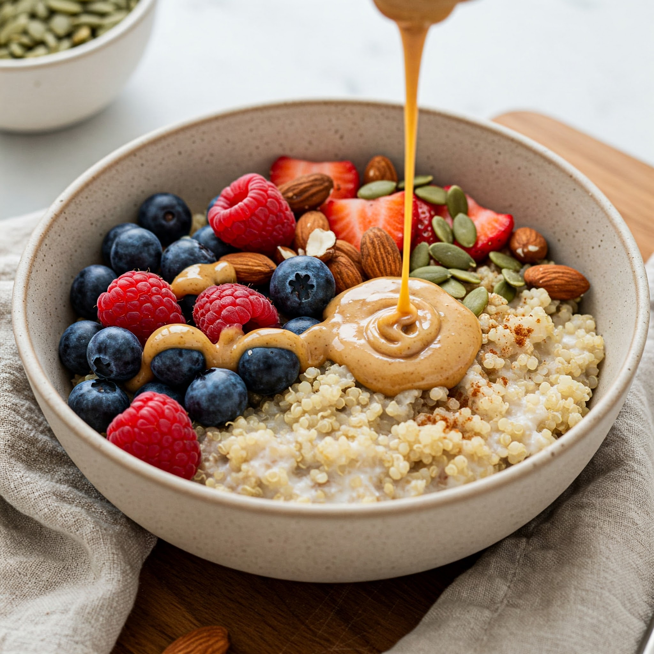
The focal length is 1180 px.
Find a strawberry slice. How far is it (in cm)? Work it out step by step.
Location: (368, 217)
Edges: (327, 218), (417, 214)
Size in the image = √((417 - 327)² + (218 - 214)²) = 90 px
Physical size ≈ 2.7 cm
Distance from the camera = focal length × physical size / size in the image = 1180 × 2.7 / 90 = 35.4 cm
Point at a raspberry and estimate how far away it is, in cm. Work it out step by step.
Location: (157, 434)
Edges: (124, 411), (199, 462)
Size in the image = √((199 - 124)² + (462 - 411)²) = 91 px
Physical size ≈ 2.2 cm
Distance from the camera = focal length × physical size / size in the image = 1180 × 2.2 / 91 = 28.5 cm
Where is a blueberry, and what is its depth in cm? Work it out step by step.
Location: (302, 286)
Edges: (270, 287), (335, 286)
Size in the image = √((335 - 270)² + (287 - 286)²) = 65 px
Physical size ≈ 1.8 cm
Distance from the camera = focal length × physical size / size in the image = 1180 × 1.8 / 65 = 32.7 cm
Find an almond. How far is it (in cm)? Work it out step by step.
Location: (557, 280)
Edges: (524, 273), (589, 288)
Size in the image = √((589 - 524)² + (288 - 273)²) = 67 px
Physical size ≈ 1.9 cm
Distance from the camera = focal length × physical size / size in the image = 1180 × 1.9 / 67 = 33.5 cm
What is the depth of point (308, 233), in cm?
34.6
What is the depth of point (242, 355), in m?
0.31
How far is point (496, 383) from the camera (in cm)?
31.5
